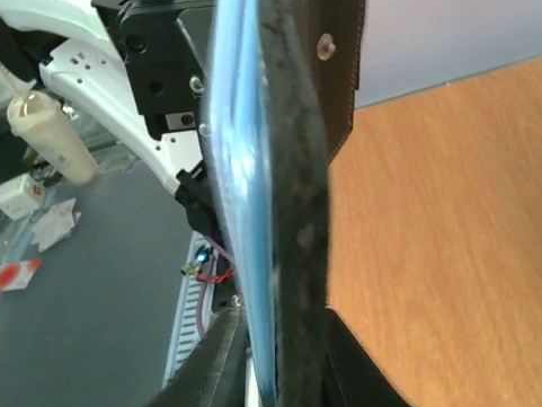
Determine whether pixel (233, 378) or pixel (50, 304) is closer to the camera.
Pixel (233, 378).
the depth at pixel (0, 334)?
Approximately 25.5 in.
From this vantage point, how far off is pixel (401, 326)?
Approximately 17.5 in.
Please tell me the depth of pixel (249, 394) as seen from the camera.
Approximately 2.5 in.
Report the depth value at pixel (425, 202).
Approximately 21.1 in.
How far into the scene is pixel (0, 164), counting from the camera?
Approximately 124.7 in.
